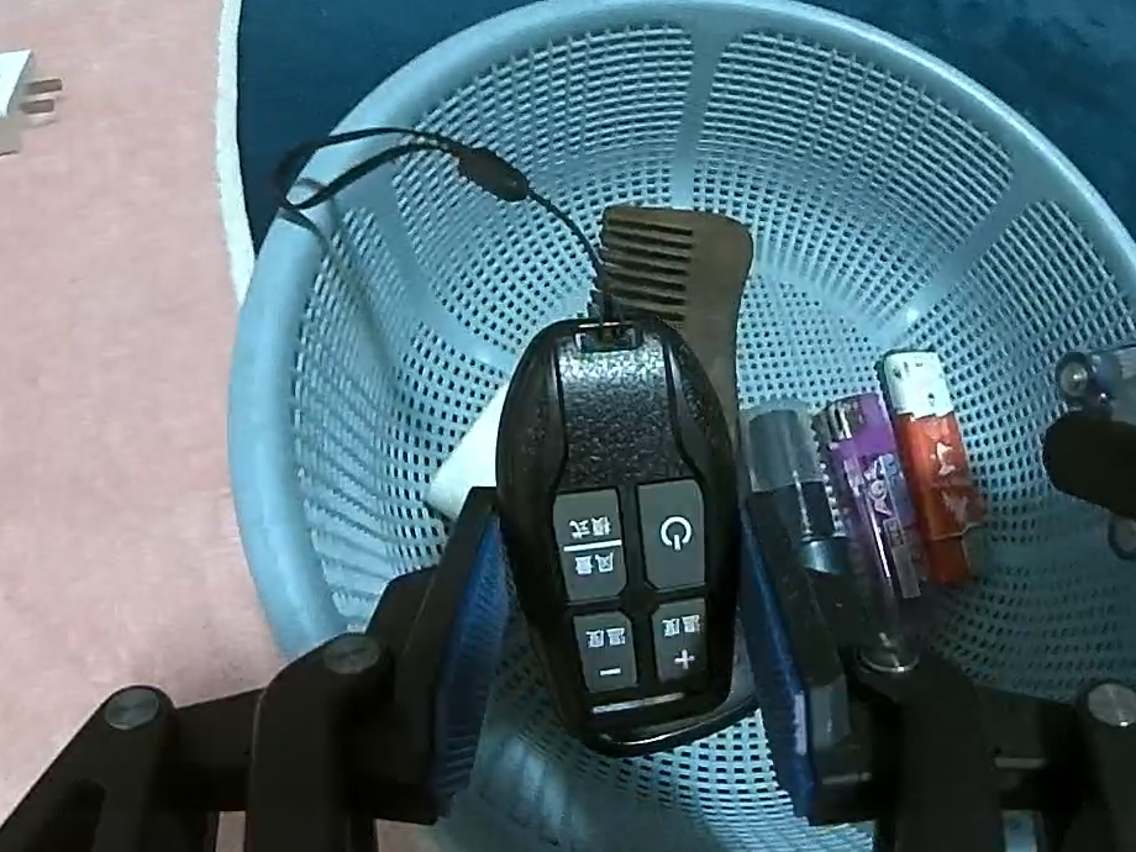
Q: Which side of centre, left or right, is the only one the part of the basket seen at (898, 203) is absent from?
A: left
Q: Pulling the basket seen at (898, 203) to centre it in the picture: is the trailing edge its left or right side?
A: right
